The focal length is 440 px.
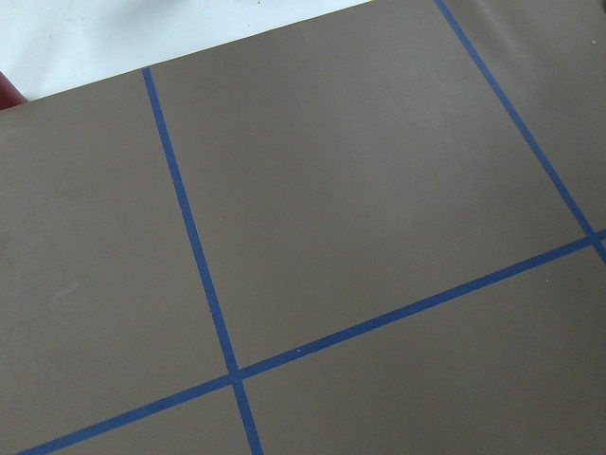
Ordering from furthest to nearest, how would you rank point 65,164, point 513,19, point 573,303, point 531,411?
point 513,19 → point 65,164 → point 573,303 → point 531,411

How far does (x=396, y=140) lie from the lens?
0.518 m

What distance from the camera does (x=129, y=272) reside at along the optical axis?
1.532 ft

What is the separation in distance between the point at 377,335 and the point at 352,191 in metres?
0.159

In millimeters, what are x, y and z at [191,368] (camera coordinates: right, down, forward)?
(-109, 135, 432)

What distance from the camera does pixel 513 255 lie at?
0.466 metres

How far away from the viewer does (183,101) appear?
542 millimetres

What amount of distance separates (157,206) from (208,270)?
3.86 inches

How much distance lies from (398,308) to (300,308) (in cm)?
9.9

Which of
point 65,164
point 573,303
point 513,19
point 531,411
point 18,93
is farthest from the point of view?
point 18,93

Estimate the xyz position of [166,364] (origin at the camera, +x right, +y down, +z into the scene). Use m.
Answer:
(-0.135, 0.132, 0.434)

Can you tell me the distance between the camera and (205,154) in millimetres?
516

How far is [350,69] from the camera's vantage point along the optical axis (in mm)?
555

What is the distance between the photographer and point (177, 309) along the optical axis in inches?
17.82

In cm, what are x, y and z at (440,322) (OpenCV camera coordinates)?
(13.8, 9.3, 44.3)

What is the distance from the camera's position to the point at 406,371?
16.84 inches

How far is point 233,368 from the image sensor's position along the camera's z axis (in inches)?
16.98

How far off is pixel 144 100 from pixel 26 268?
9.33 inches

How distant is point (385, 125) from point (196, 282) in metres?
0.284

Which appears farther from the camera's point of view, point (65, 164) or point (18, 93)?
point (18, 93)

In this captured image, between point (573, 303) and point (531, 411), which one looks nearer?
point (531, 411)

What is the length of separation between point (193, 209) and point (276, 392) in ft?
0.706

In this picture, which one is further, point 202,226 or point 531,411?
point 202,226
